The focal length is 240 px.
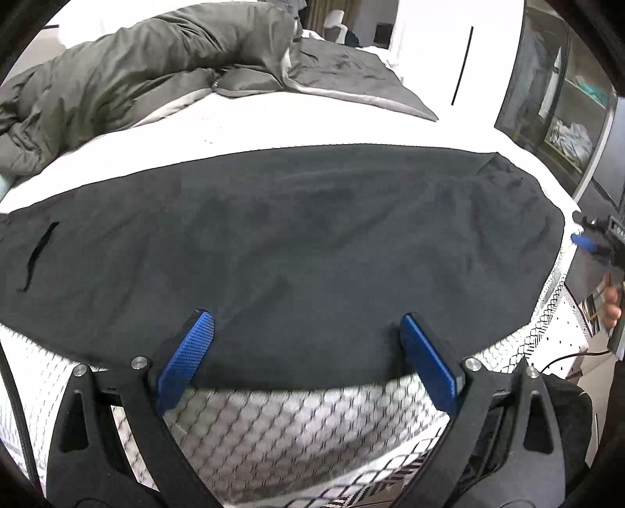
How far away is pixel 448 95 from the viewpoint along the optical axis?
192.8 cm

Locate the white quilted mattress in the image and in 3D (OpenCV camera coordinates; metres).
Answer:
[297,422], at (-0.006, 0.093, 0.106)

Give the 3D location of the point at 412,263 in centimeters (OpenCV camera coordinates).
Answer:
(8.6, 1.1, 18.5)

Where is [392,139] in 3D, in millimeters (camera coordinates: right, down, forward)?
(185, -244, 465)

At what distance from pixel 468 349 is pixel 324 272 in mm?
128

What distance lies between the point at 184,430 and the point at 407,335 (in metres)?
0.135

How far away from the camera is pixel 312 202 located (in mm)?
220

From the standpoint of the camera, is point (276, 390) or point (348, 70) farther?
point (348, 70)

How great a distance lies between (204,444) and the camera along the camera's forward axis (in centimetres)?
8.8

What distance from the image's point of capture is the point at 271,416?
107mm

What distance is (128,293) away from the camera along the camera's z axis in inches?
5.61

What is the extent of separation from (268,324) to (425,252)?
143 millimetres

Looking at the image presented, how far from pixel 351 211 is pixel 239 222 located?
0.331 feet

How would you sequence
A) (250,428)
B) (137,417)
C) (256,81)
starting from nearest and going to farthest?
(137,417) < (250,428) < (256,81)

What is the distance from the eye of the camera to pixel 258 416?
10.6cm

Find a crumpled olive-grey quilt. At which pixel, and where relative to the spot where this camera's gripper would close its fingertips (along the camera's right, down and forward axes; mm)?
(149, 74), offset (-390, -467, 240)

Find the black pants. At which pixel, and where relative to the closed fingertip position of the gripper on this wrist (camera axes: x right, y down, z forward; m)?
(297, 235), offset (-0.008, -0.047, 0.064)

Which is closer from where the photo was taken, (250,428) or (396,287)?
(250,428)

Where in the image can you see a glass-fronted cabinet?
(563,102)

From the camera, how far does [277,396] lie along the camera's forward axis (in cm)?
11.6

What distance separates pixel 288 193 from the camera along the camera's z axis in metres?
0.225
